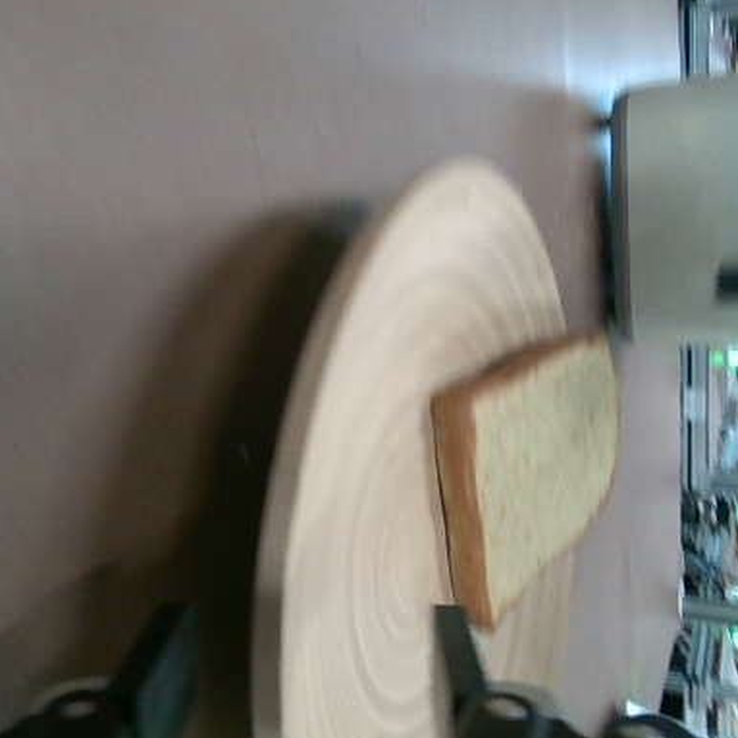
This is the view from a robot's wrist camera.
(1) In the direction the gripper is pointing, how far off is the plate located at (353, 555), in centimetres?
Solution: Approximately 9.3 centimetres.
